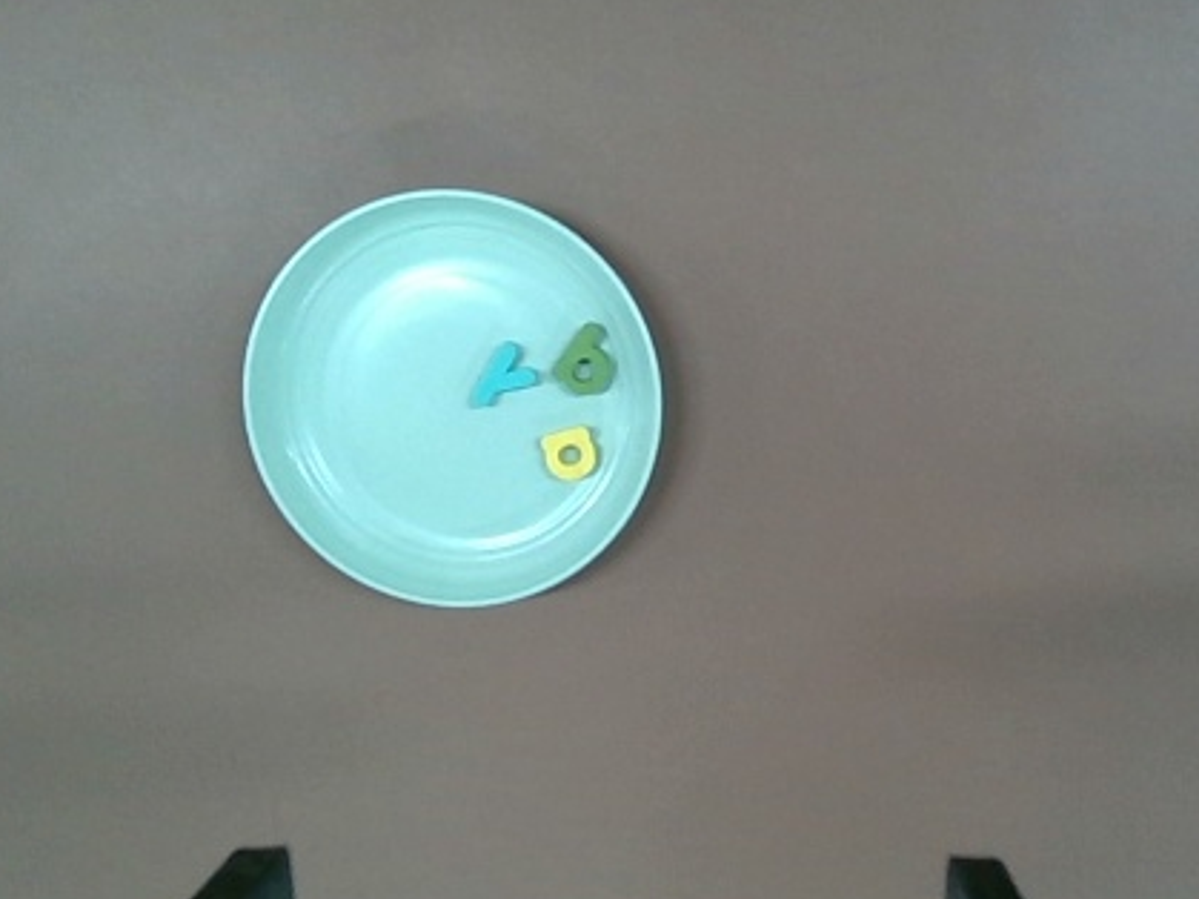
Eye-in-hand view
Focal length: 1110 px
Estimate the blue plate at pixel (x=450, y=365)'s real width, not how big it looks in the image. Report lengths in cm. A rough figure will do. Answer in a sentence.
The estimated width of the blue plate at pixel (x=450, y=365) is 20 cm.
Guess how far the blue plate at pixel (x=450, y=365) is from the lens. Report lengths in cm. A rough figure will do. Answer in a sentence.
From the viewpoint of this photo, the blue plate at pixel (x=450, y=365) is 54 cm away.
